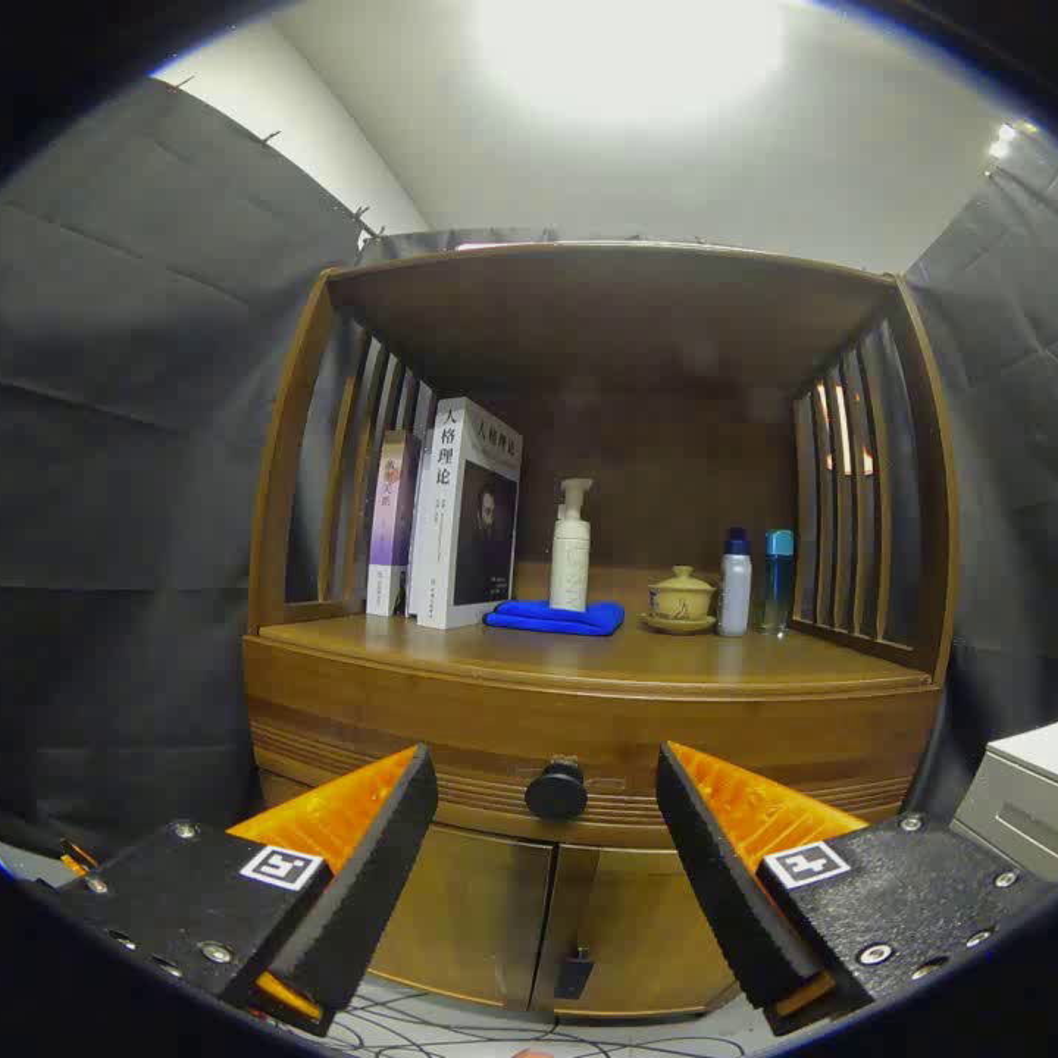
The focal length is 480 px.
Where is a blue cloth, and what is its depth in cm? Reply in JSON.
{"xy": [526, 614], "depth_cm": 51.1}
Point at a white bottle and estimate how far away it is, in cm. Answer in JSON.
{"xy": [572, 531], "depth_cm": 55.7}
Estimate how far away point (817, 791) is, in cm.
25.0
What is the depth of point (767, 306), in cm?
37.1
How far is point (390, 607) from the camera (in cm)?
51.5
